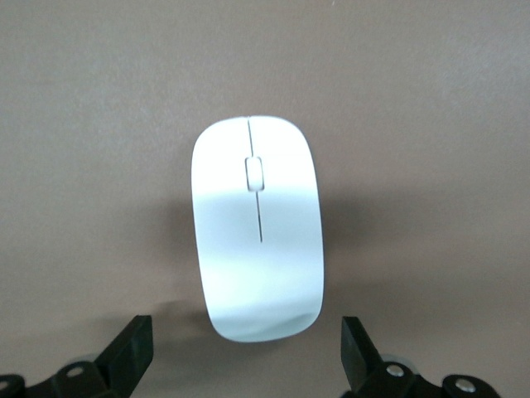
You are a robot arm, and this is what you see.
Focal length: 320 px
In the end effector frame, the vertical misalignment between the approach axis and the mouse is 6.2 centimetres up.
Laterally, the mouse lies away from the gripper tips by 0.6 centimetres right.
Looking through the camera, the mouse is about 14.3 centimetres away.
